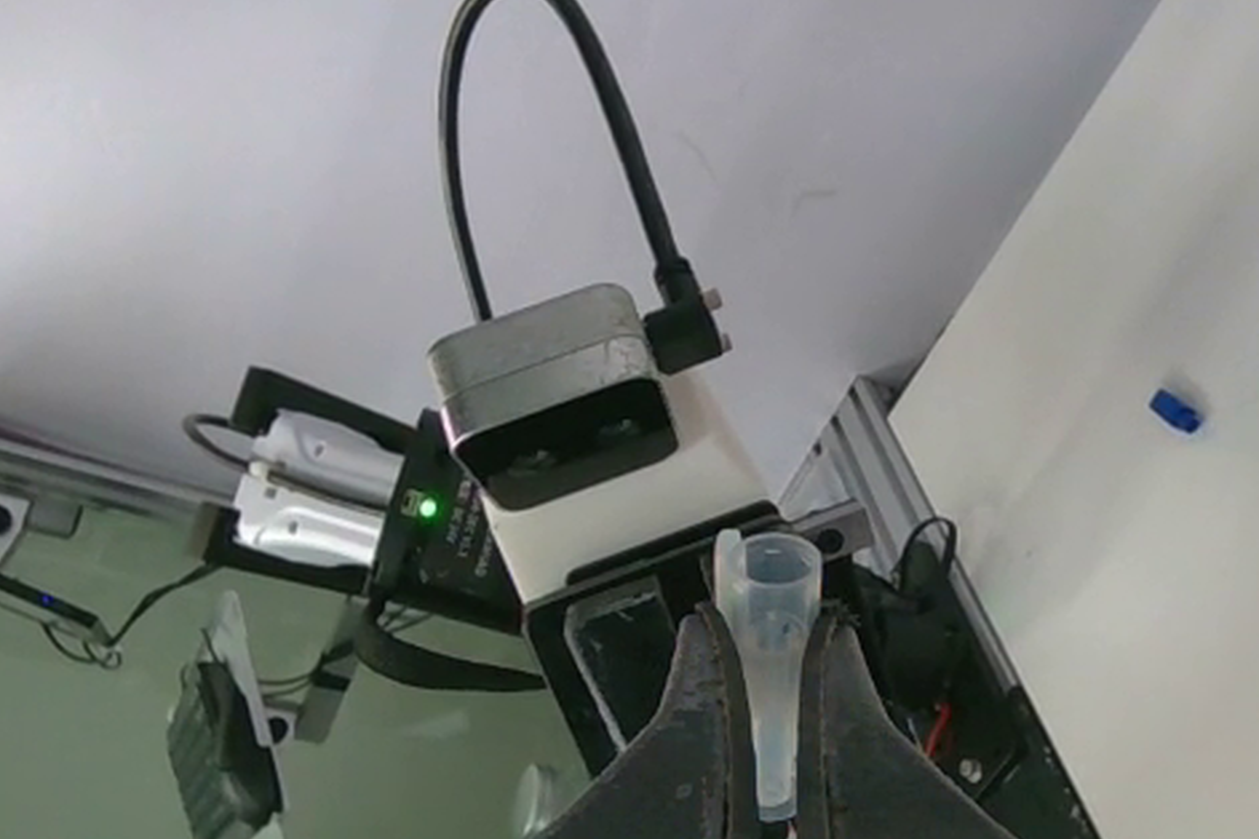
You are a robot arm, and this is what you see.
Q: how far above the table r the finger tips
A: 37.3 cm
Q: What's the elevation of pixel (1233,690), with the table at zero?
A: 0.0 cm
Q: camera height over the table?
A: 44.1 cm
